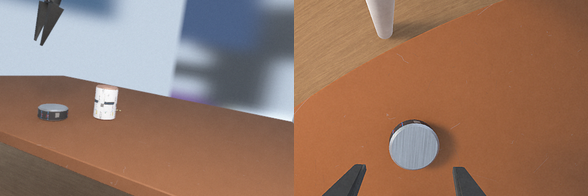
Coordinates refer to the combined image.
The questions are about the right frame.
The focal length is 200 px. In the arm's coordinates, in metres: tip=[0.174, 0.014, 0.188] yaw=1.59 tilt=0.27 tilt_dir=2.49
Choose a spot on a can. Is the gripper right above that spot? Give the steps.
Can: pixel (413, 145)
Where the gripper would land: (397, 109)
Offset right in the image ≈ 0.025 m
Offset up in the image ≈ -0.052 m
Image right, in the arm's axes = (cos(yaw), sin(yaw)) = (cos(1.59), sin(1.59)) = (-0.019, 1.000)
Image up, in the arm's axes = (-sin(yaw), cos(yaw)) = (-1.000, -0.019)
Move = offset right × image right + offset up × image up = 0.025 × (-0.019, 1.000) + (-0.052) × (-1.000, -0.019) = (0.052, 0.026) m
Target = tip + move = (0.174, 0.014) + (0.052, 0.026) = (0.226, 0.040) m
Distance to move = √(0.052² + 0.026²) = 0.058 m
Lined up (within 0.02 m)? 0.058 ≥ 0.02, so no
